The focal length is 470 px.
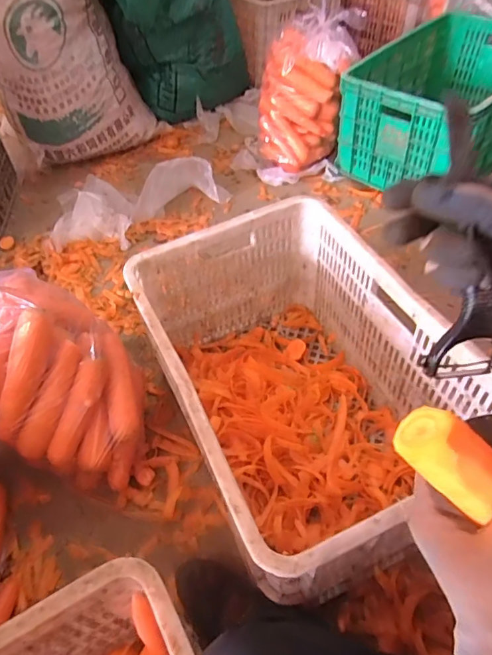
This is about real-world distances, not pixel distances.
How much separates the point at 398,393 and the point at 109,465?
0.485 metres

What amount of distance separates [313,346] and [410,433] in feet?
2.143

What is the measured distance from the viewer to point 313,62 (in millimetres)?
1170

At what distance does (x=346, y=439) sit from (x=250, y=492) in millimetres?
181

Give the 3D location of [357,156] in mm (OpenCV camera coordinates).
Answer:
(291, -449, 1251)

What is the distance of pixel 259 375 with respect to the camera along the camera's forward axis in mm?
849

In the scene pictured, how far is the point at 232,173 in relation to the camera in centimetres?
135.1

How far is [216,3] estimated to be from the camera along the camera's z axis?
140.1 cm

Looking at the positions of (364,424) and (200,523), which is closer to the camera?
(200,523)

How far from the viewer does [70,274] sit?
43.10 inches

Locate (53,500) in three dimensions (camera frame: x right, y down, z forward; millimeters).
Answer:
(-319, 287, 752)

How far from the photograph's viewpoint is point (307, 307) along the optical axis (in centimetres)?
99.4

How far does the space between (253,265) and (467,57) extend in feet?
3.394

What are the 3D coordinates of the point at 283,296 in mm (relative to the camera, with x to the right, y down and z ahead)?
(75, -63, 964)

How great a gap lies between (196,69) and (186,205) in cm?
47.2

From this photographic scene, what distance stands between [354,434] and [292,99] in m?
0.869

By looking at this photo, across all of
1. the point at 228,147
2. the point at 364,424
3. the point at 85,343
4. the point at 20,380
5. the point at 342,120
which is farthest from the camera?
the point at 228,147

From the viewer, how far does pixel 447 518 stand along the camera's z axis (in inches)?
11.41

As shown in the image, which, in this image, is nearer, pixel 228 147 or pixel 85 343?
pixel 85 343

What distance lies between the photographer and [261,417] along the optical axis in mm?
770

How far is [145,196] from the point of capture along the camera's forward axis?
1188 millimetres

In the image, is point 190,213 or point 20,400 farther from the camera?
point 190,213

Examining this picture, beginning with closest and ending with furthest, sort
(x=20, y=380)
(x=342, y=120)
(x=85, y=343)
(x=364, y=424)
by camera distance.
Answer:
(x=20, y=380)
(x=85, y=343)
(x=364, y=424)
(x=342, y=120)
